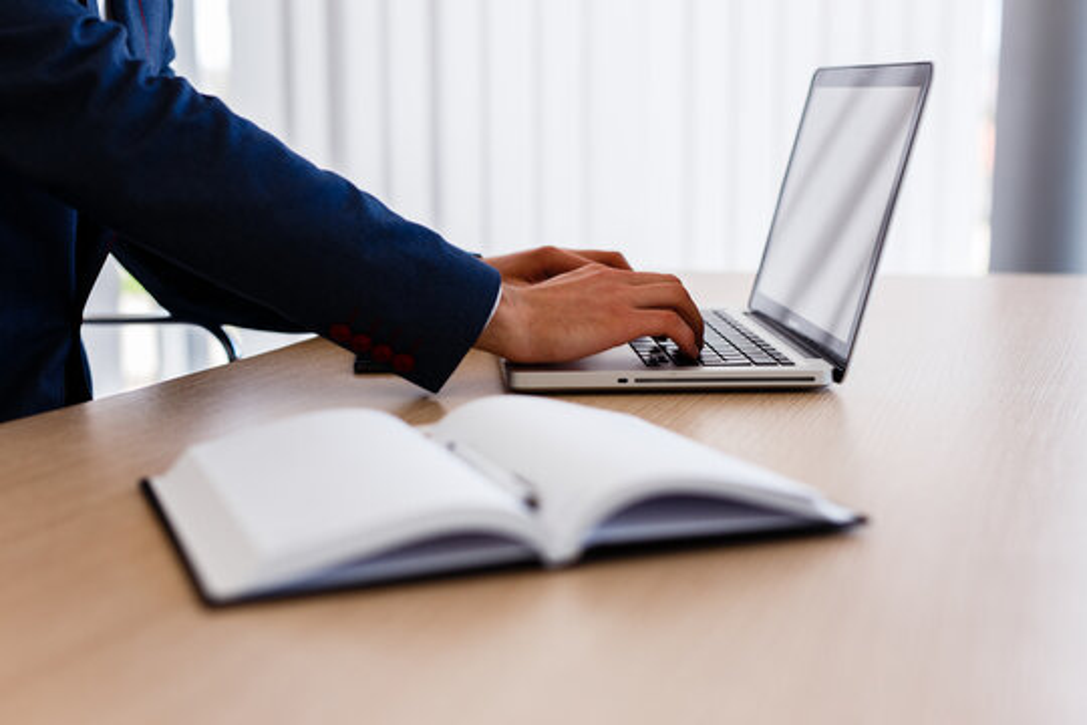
| camera-nearest of the pen and the laptop keyboard | pen |
| the open notebook depth from viewpoint (mm) | 796 |
| depth of the spot at pixel (1037, 536) (mm) | 869 |
